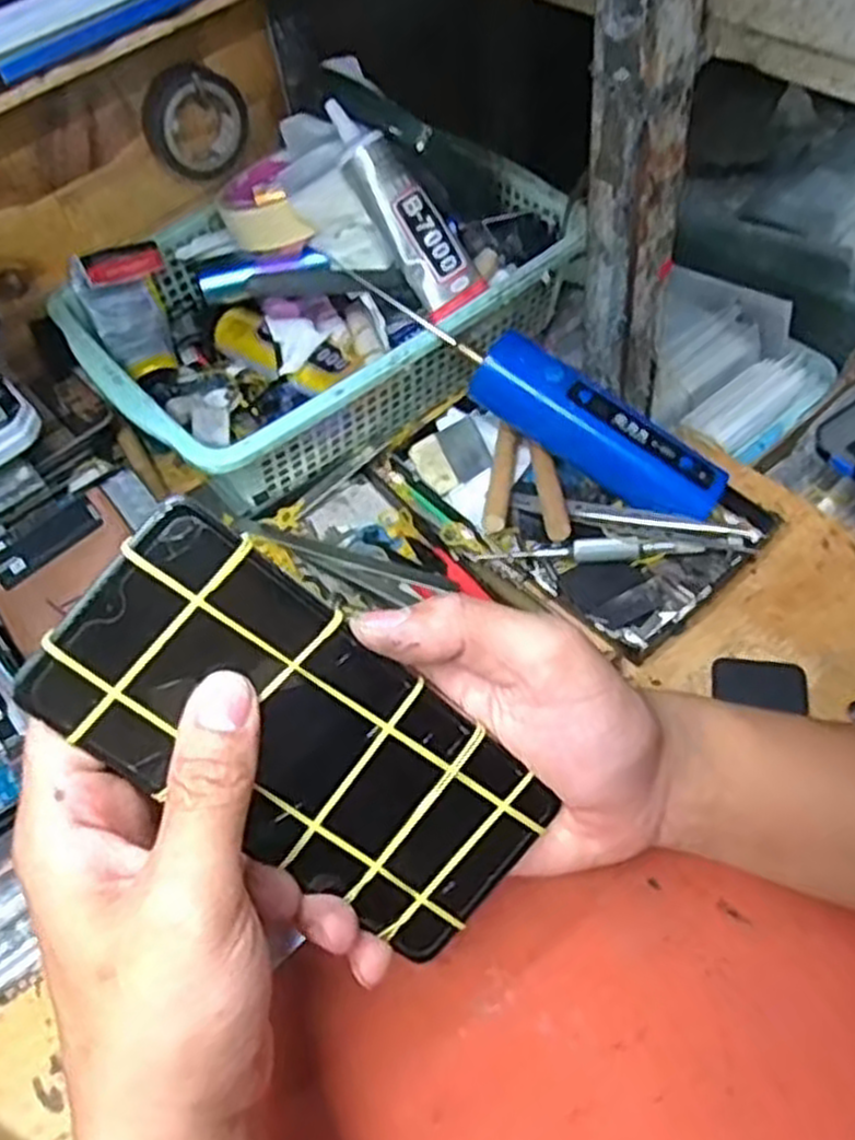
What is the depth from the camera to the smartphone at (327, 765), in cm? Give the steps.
Opposite edges: (89, 589), (486, 900)
Physical size parallel to the image plane ~ 15.5 cm
Size in pixels = sqrt((486 - 89)**2 + (900 - 589)**2) = 504 px
Focal length ~ 870 px
Depth = focal length * physical size / size in pixels = 870 * 15.5 / 504 = 26.8 cm
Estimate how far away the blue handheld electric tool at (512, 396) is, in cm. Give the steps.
Opposite edges: (336, 264), (714, 511)
Physical size parallel to the image plane ~ 22.7 cm
Size in pixels = sqrt((714 - 336)**2 + (511 - 264)**2) = 452 px
Depth = focal length * physical size / size in pixels = 870 * 22.7 / 452 = 43.7 cm
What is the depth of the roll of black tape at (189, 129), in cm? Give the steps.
Opposite edges: (195, 62), (195, 181)
Physical size parallel to the image plane ~ 6.8 cm
Size in pixels = 181 - 62 = 119 px
Depth = focal length * physical size / size in pixels = 870 * 6.8 / 119 = 49.7 cm
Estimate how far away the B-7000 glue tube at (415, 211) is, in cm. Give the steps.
Opposite edges: (329, 100), (462, 308)
Physical size parallel to the image plane ~ 13.6 cm
Size in pixels = sqrt((462 - 329)**2 + (308 - 100)**2) = 247 px
Depth = focal length * physical size / size in pixels = 870 * 13.6 / 247 = 47.9 cm
